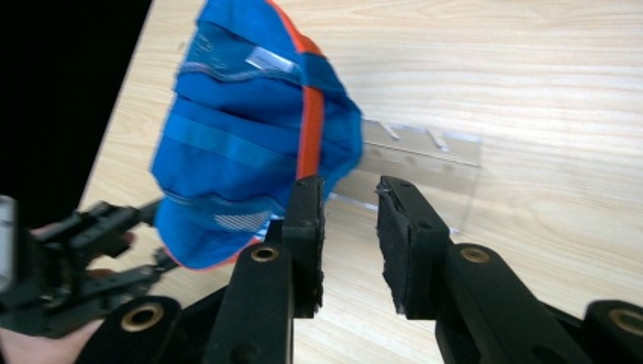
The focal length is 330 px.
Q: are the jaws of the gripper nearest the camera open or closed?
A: they're open, with a gap between them.
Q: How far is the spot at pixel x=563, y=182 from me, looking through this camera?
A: About 25.2cm
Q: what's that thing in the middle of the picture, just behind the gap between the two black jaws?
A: a clear plastic stand or holder
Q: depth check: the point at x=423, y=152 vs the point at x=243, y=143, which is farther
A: The point at x=423, y=152
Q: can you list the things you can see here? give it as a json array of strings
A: ["blue fabric item with orange trim", "clear plastic stand", "black gripper in front", "another black gripper at the left", "part of a hand", "light wood-look surface"]
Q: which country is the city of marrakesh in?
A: marrakesh is in morocco.
